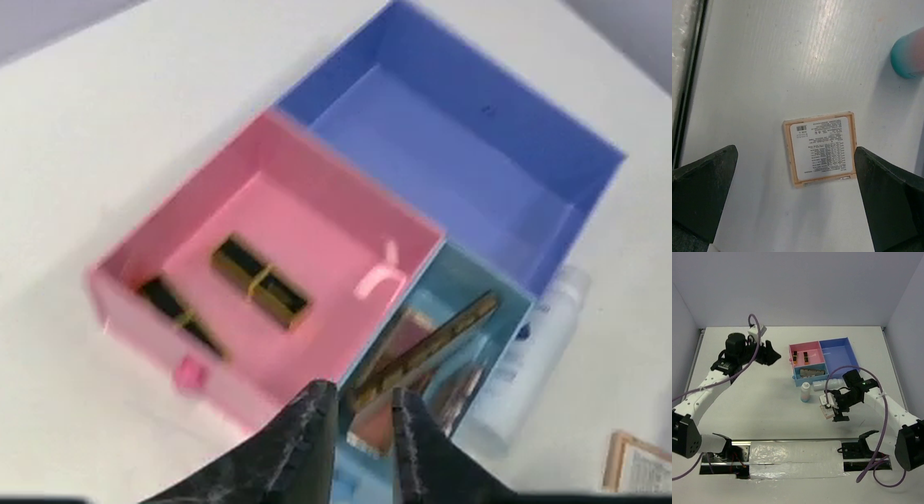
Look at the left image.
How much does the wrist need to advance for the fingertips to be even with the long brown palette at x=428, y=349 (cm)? About 15.9 cm, forward only.
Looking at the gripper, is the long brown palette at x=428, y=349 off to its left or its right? The long brown palette at x=428, y=349? right.
